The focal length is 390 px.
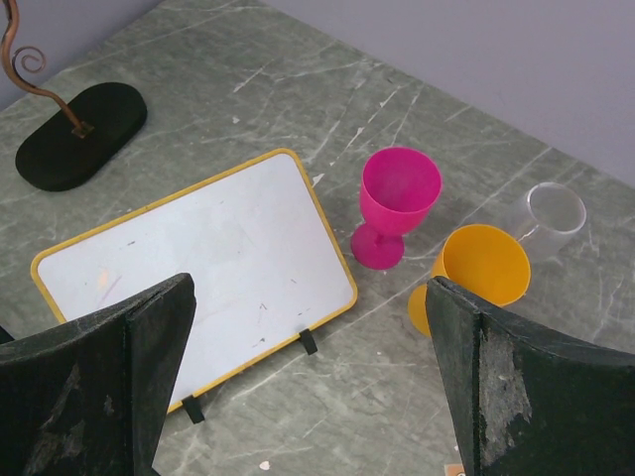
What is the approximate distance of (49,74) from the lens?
68.4 cm

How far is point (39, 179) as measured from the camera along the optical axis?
561 mm

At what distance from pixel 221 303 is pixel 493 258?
297 mm

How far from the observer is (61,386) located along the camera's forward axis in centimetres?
7.0

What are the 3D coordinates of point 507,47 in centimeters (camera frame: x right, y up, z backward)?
(26.6, 27.4, -56.4)

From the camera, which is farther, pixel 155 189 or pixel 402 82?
pixel 402 82

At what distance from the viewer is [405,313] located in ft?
1.670

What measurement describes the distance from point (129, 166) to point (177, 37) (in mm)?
300

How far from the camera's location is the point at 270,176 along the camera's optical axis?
0.446 meters

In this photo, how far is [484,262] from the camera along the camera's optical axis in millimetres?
416

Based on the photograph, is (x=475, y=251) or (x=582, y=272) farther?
(x=582, y=272)

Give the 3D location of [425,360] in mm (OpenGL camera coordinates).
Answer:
(124, -156, -483)

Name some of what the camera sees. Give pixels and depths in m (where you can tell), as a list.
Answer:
- clear glass [551,213]
- table [382,372]: 0.475 m

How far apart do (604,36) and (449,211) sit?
28.6 cm

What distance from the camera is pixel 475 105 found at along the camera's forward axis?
2.213 ft

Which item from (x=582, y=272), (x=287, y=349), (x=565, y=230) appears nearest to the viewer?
(x=565, y=230)

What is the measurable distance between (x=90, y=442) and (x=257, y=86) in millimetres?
675

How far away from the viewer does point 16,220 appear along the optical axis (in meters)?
0.550
